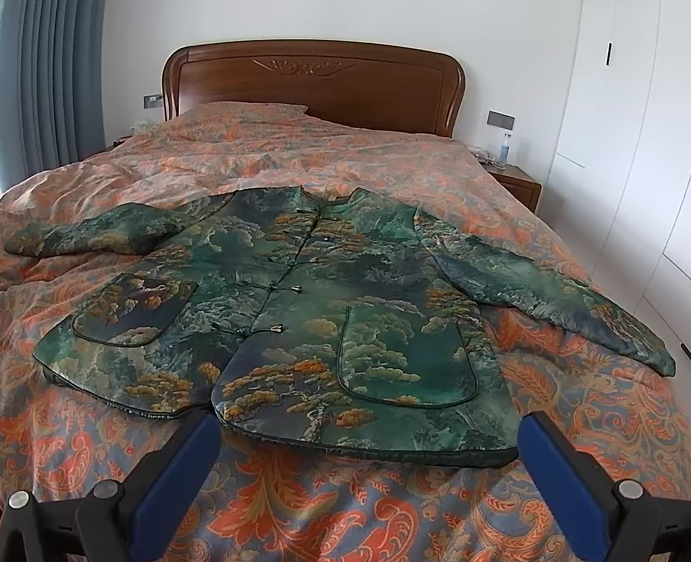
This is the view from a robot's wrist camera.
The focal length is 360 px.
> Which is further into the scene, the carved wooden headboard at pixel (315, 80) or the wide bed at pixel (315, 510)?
carved wooden headboard
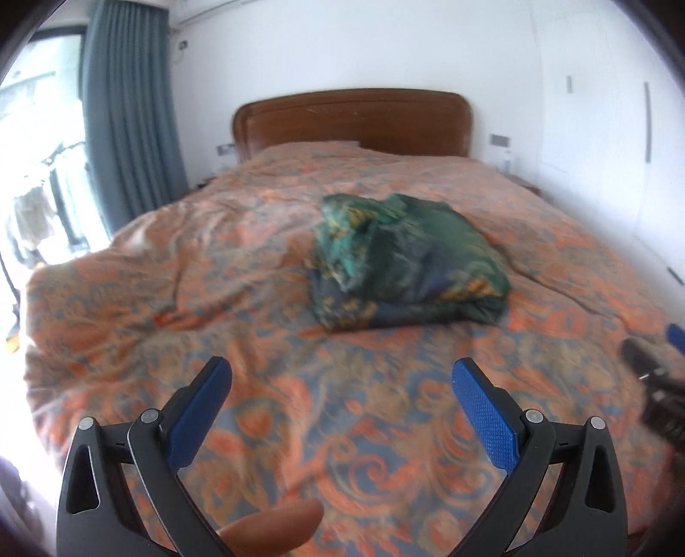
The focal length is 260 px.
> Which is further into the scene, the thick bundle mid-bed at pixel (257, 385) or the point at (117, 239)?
point at (117, 239)
